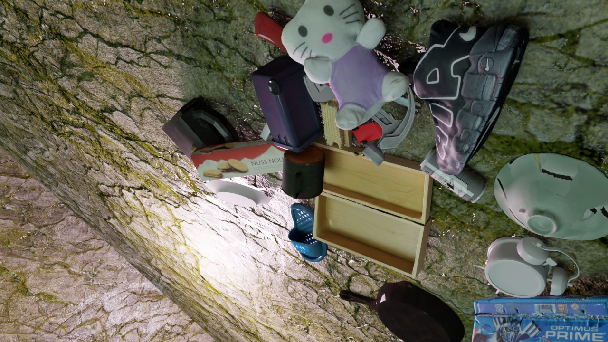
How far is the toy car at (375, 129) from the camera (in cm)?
77.9
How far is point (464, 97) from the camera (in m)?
0.58
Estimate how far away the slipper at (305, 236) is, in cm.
112.1
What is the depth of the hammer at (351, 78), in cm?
70.9
